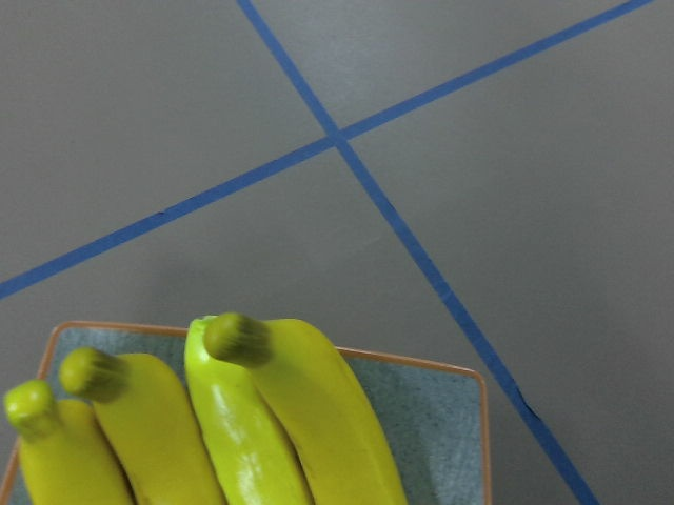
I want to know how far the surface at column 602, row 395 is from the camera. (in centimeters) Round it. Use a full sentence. Along the camera's viewing axis, the surface at column 602, row 395 is 31 cm out.
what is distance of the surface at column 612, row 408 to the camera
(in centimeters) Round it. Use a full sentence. The surface at column 612, row 408 lies at roughly 30 cm from the camera.
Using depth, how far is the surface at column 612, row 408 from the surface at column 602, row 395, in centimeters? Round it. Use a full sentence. Measured in 3D, the distance from the surface at column 612, row 408 to the surface at column 602, row 395 is 1 cm.
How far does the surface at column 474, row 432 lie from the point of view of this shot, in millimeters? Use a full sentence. From where the picture was taken, the surface at column 474, row 432 is about 241 mm away.
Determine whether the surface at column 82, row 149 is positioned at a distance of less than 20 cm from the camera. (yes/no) No
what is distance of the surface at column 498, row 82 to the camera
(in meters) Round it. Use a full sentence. The range from the camera to the surface at column 498, row 82 is 0.39 m.
